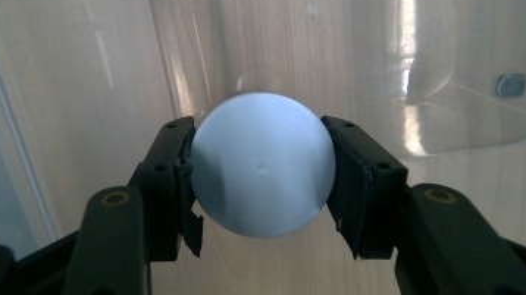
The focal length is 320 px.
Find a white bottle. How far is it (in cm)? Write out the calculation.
Location: (260, 179)
Endpoints: (263, 93), (263, 237)
Size in pixels = 237 - 93 = 144 px
Physical size ≈ 3.7 cm
Distance = focal length * physical size / size in pixels = 320 * 3.7 / 144 = 8.2 cm
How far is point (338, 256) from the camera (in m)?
0.165
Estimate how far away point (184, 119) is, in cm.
10.5
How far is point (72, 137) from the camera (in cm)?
15.6
